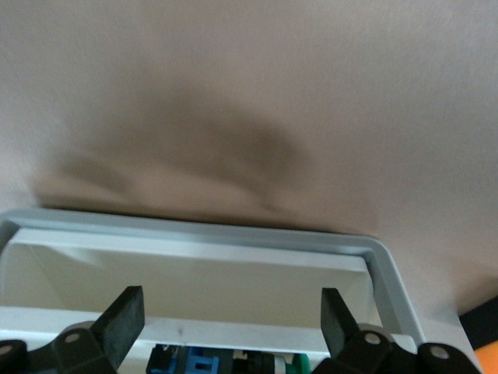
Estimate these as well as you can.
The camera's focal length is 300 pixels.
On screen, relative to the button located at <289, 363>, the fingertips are higher.
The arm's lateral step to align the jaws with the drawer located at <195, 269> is 3.1 centimeters to the left.
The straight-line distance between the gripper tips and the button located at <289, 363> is 4.5 centimeters.
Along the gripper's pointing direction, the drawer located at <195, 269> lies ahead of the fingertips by 5.9 centimeters.
